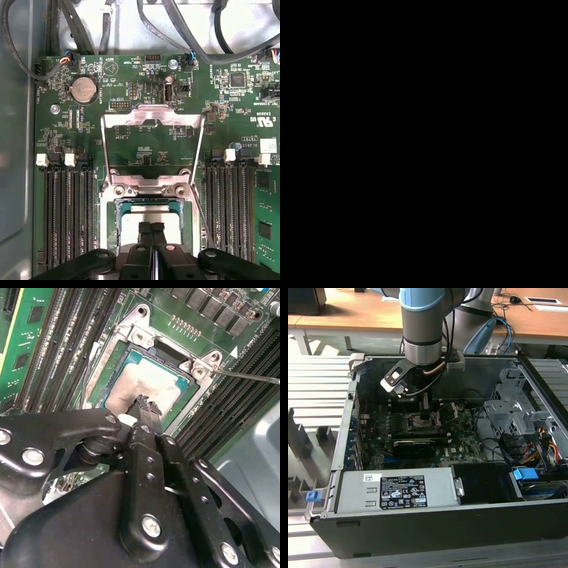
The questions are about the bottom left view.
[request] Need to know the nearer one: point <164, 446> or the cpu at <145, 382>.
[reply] point <164, 446>
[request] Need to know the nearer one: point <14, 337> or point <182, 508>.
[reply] point <182, 508>
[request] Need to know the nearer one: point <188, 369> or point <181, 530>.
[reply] point <181, 530>
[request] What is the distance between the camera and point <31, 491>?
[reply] 6.4 centimeters
